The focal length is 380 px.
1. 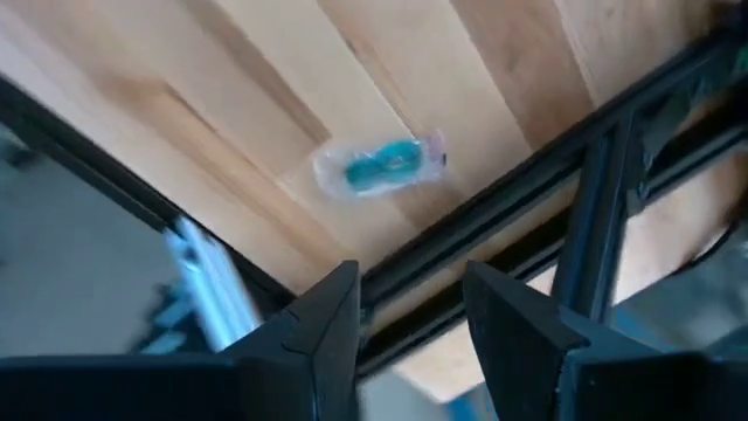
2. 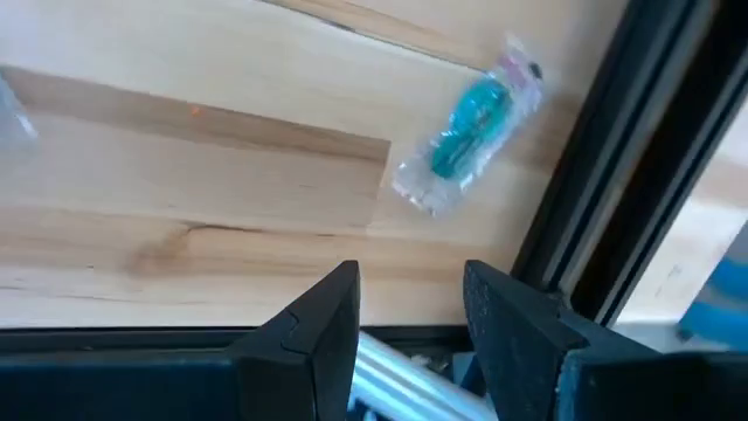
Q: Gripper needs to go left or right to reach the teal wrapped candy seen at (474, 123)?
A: Right
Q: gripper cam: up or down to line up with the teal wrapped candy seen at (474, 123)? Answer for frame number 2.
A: Up
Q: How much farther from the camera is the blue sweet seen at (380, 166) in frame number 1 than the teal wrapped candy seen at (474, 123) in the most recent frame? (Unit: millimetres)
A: 62 millimetres
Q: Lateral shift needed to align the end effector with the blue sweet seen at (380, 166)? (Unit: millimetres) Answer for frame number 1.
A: 12 millimetres to the left
